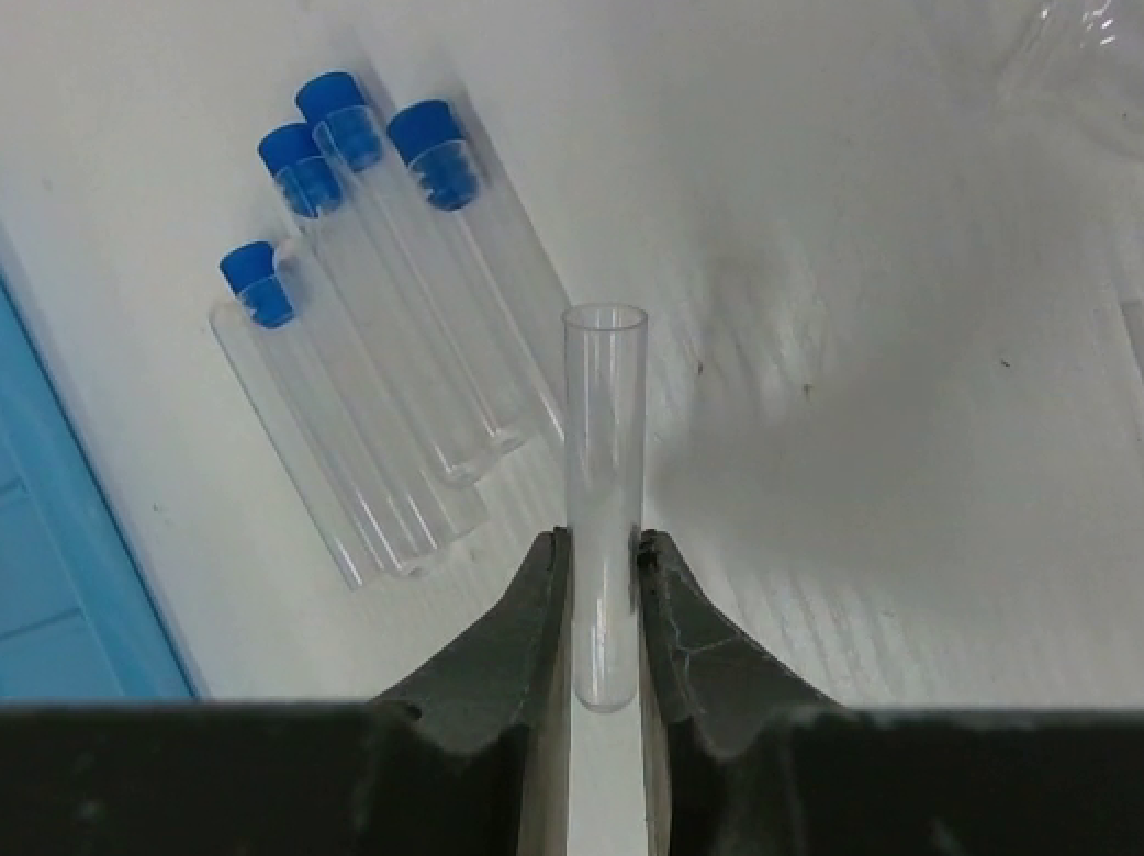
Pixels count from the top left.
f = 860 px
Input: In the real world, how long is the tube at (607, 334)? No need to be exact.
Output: 8 centimetres
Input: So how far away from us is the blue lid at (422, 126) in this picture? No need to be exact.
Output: 16 centimetres
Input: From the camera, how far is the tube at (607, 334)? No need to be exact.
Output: 16 centimetres
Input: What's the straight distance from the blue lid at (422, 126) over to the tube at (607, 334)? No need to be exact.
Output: 5 centimetres
